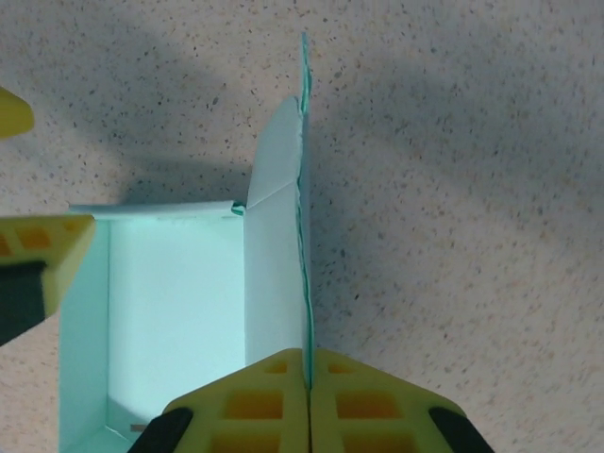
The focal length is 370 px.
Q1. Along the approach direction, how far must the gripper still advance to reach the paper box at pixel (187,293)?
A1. 5.3 in

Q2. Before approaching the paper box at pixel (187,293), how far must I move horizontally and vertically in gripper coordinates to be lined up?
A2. 3.2 in to the left; 3.0 in down

